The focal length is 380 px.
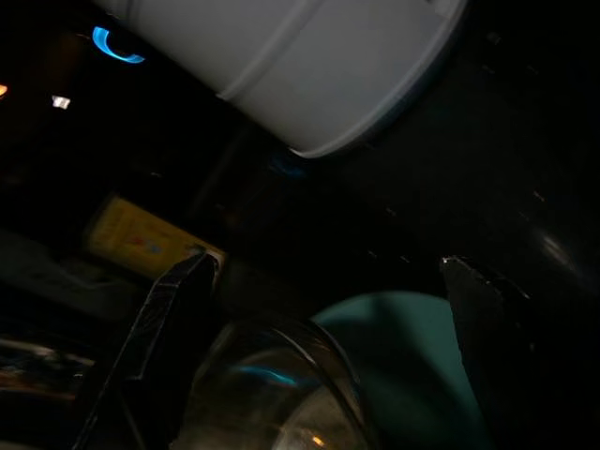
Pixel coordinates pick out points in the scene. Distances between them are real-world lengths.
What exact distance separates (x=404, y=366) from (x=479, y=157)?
0.416 ft

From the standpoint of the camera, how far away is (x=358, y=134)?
1.011 ft

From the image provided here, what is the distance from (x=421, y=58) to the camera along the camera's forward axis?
27.9cm

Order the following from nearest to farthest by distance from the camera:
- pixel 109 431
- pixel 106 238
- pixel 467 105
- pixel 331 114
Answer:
pixel 109 431, pixel 467 105, pixel 331 114, pixel 106 238

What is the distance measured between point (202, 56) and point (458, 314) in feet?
0.86

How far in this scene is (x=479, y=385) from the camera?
8.5cm

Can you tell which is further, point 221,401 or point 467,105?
point 467,105

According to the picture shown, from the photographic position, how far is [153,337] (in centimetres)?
7.2

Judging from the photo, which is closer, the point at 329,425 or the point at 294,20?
the point at 329,425

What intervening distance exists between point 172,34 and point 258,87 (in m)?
0.07

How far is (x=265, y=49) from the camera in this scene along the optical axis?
0.27 meters

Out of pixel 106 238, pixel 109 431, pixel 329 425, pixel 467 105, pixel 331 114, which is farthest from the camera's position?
pixel 106 238

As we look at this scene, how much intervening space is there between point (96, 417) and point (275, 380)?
0.12 m

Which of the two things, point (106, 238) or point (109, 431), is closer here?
point (109, 431)

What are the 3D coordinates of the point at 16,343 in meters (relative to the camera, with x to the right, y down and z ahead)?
(-0.195, 0.083, 0.261)

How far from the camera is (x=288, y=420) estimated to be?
171 mm

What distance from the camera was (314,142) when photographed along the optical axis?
33.2 centimetres

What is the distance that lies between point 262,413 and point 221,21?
24.0 cm

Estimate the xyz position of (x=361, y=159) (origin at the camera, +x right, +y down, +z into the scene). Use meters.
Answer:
(0.050, -0.052, 0.321)

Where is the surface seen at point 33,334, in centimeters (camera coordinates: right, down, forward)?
(-19.1, 8.0, 27.1)

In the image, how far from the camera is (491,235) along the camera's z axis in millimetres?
188

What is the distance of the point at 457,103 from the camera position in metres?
0.26
